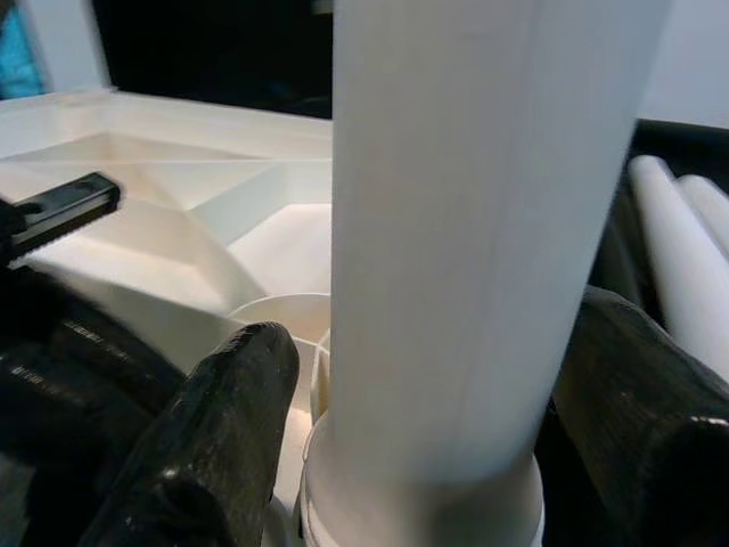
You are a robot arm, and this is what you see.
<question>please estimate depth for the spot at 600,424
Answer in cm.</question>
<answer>~6.8cm</answer>
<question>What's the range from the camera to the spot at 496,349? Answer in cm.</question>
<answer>~6.2cm</answer>
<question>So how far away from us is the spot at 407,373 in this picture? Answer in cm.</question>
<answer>~6.4cm</answer>
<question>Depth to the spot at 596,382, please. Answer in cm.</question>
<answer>~7.1cm</answer>
